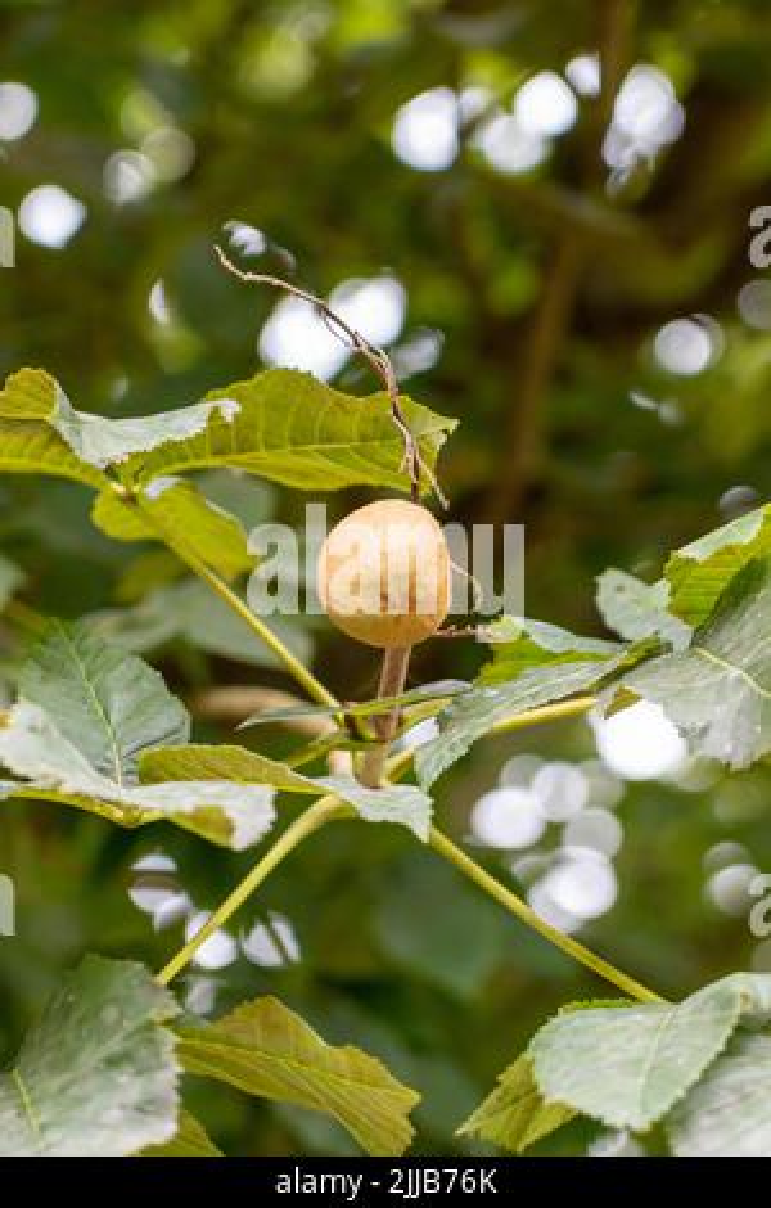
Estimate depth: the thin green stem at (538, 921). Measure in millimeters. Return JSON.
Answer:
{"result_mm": 657}
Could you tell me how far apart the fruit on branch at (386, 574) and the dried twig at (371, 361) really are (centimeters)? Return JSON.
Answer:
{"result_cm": 5.9}
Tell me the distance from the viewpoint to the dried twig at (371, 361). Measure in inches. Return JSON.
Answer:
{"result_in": 26.0}
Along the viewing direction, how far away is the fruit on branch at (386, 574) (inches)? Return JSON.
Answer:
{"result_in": 25.2}
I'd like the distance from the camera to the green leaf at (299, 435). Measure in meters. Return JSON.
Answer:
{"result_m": 0.693}
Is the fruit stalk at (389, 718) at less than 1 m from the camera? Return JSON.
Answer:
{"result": true}
